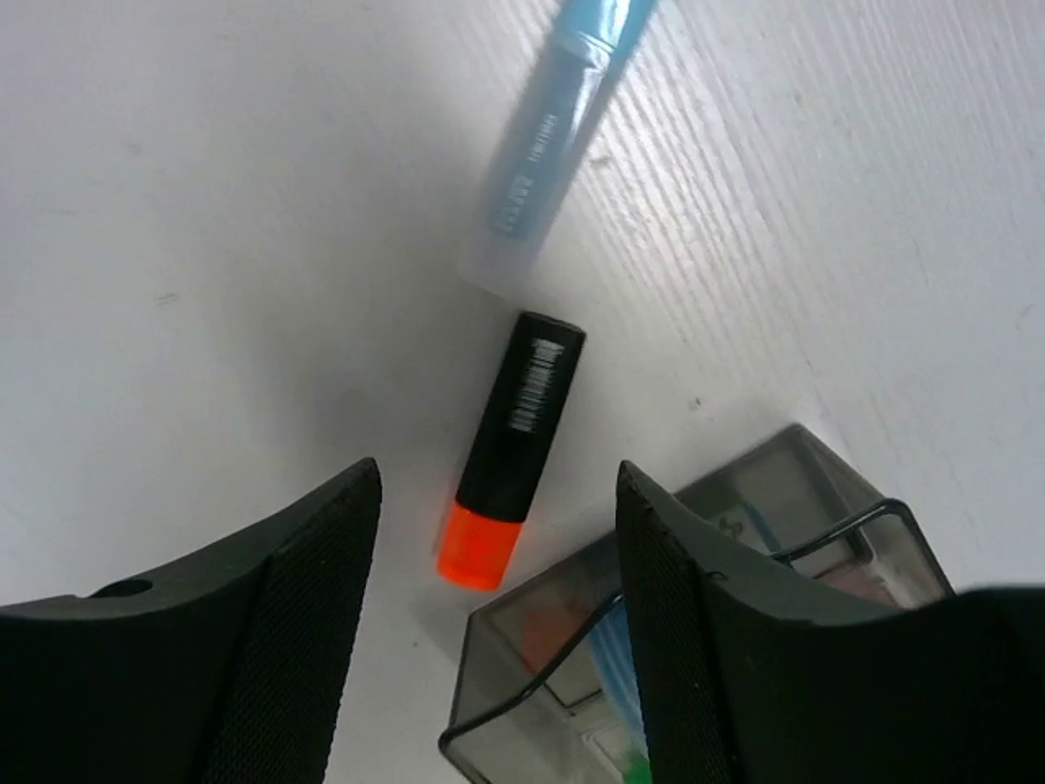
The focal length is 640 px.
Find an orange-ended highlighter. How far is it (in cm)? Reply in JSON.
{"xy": [510, 449], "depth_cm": 22.0}
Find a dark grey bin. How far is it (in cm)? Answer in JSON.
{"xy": [539, 678], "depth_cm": 20.1}
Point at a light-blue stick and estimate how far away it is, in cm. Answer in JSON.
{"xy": [557, 131], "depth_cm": 18.3}
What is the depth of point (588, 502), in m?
0.244
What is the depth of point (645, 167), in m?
0.199
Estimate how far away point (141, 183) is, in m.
0.202
